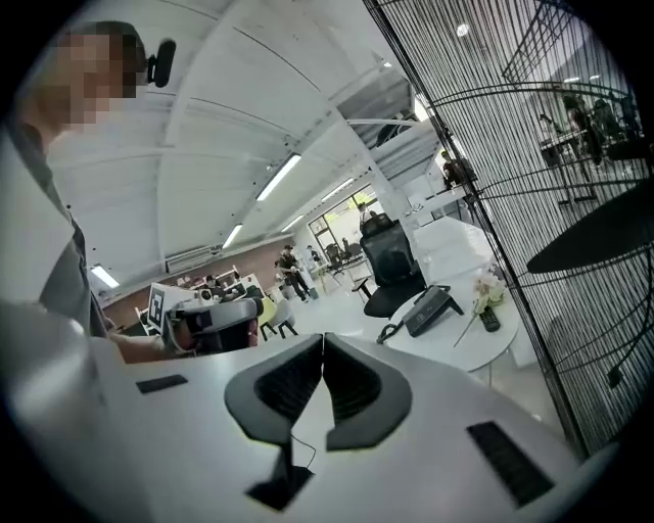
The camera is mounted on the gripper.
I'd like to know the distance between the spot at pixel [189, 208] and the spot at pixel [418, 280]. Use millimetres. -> ~3122 millimetres
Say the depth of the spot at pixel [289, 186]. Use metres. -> Estimated at 2.779 metres.
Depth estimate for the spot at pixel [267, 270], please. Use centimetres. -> Close to 396.3 centimetres.
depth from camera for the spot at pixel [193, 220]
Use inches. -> 83.8 inches, roughly.
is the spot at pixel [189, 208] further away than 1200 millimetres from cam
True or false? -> true
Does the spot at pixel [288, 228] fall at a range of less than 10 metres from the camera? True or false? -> true
